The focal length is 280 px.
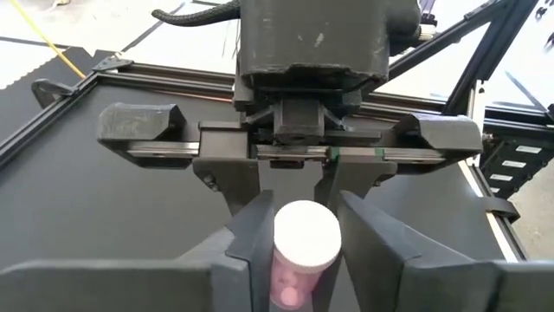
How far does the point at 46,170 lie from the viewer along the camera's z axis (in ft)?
1.323

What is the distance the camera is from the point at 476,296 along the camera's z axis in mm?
40

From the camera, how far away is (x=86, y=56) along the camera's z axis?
2.270 metres

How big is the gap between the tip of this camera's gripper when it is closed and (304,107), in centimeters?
4.5

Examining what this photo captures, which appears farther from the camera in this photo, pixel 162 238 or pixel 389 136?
pixel 162 238

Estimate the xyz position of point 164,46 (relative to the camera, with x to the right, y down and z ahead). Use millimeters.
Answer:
(-1013, -996, 2468)

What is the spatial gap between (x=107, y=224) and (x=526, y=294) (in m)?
0.407

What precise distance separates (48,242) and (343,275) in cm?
35.1

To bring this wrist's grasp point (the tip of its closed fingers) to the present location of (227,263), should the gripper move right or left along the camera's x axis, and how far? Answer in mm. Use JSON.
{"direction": "left", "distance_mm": 21}

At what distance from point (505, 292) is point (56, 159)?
0.531 m

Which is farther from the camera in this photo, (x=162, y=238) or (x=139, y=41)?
(x=139, y=41)

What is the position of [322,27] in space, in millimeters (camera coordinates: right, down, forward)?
(14, -41, 87)

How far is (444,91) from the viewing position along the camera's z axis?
2.010 ft

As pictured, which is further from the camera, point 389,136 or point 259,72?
point 389,136

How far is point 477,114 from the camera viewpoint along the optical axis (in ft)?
1.601

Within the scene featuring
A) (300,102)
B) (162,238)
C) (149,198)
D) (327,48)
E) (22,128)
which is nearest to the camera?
(327,48)

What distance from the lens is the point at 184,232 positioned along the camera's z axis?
351mm

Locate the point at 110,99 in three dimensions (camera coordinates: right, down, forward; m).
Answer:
(-0.325, -0.115, 0.536)

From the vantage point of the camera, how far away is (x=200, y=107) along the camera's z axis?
53.9 cm

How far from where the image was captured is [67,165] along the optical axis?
0.412m

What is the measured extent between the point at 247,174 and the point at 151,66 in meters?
0.577

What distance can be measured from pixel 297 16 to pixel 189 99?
511 mm

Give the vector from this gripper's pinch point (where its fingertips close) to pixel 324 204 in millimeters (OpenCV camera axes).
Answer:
(13, 5, 36)

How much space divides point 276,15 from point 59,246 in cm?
38.1

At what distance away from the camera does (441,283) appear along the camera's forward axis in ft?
0.154

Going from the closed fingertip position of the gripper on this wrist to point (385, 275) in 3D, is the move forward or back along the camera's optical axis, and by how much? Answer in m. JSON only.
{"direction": "back", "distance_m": 0.043}

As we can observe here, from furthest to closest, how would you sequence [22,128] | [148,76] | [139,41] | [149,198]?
[139,41] > [148,76] > [22,128] > [149,198]
